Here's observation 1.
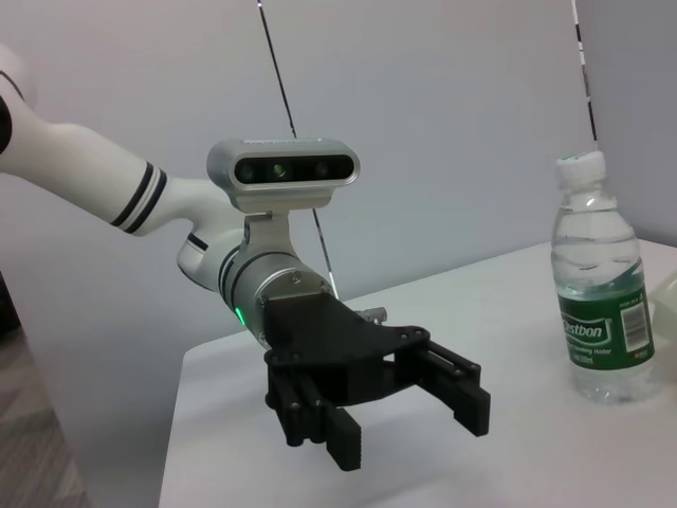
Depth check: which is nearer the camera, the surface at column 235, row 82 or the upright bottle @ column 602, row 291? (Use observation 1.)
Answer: the upright bottle @ column 602, row 291
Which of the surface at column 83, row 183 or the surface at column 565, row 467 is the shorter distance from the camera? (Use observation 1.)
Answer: the surface at column 565, row 467
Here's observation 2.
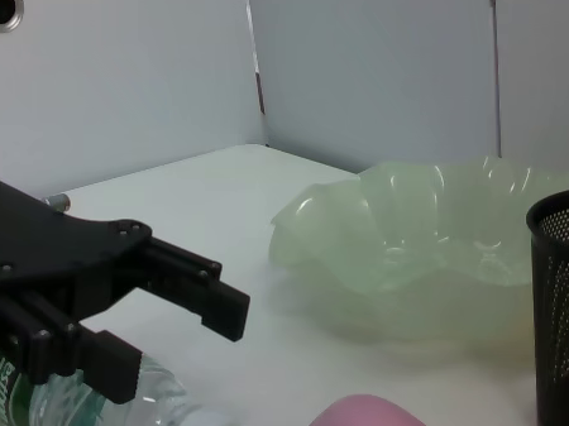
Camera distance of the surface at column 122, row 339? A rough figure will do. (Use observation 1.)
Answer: 85 cm
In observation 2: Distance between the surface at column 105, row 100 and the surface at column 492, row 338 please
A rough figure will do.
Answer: 56 cm
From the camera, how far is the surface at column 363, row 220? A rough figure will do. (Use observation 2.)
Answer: 57 cm
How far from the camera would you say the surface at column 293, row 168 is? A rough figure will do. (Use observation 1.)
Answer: 39 cm
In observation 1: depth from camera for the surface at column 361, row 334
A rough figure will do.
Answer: 35 cm
